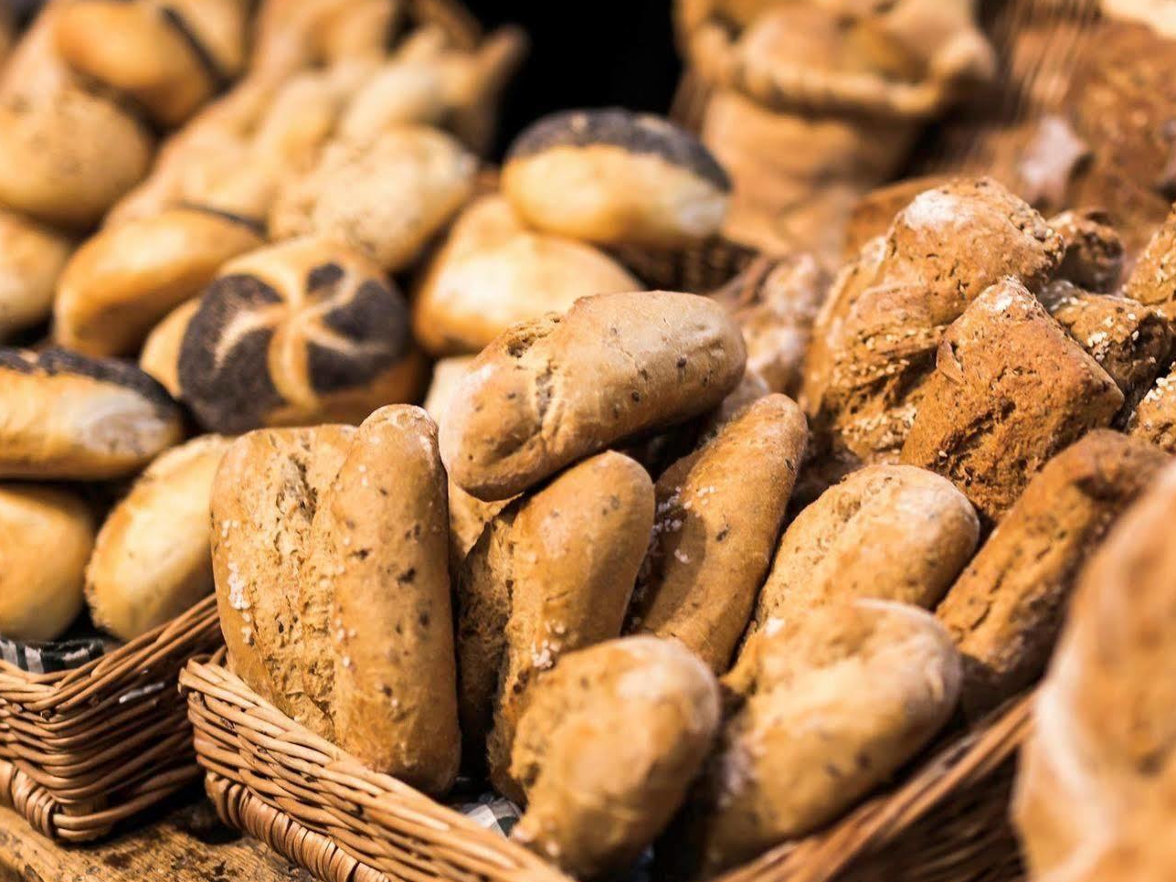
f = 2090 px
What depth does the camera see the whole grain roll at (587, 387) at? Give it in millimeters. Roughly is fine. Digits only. 765
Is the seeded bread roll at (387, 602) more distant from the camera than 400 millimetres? Yes
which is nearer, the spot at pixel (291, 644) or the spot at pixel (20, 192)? spot at pixel (291, 644)
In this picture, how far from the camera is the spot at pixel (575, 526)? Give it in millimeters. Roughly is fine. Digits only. 751
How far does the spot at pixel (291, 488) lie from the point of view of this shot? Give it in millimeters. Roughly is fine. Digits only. 789
